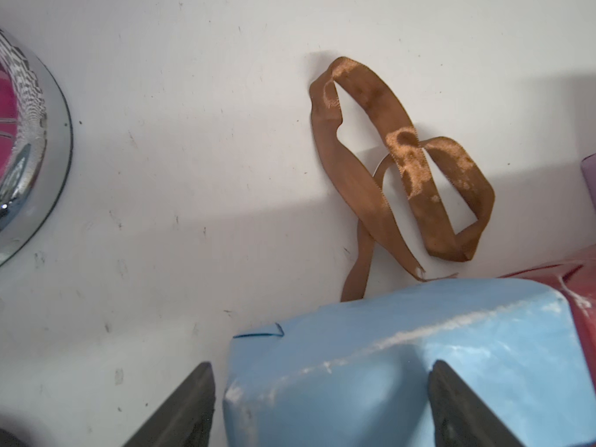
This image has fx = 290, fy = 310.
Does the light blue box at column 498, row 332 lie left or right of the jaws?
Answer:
Right.
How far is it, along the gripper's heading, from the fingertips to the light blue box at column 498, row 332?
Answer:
0.008 m.
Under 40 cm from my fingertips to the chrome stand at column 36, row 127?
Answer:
Yep.
